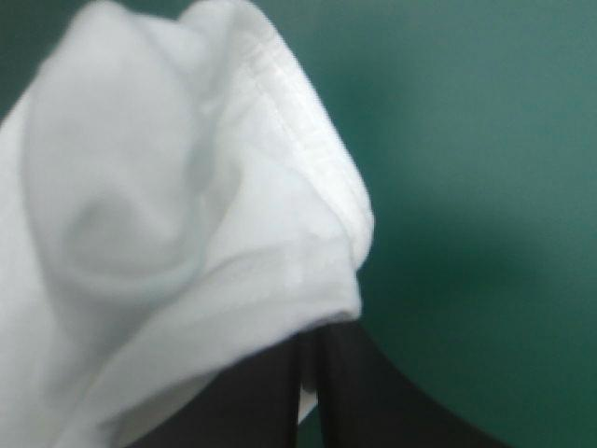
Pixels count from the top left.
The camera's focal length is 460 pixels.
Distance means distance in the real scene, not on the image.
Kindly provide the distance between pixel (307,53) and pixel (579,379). roughly 10.8 centimetres
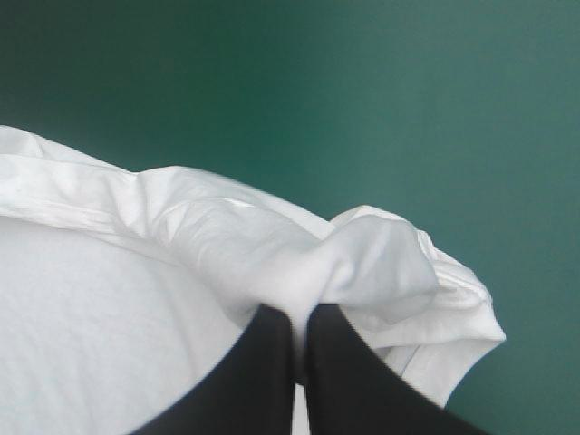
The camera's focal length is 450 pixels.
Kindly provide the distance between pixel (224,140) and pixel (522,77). roughly 19.3 centimetres
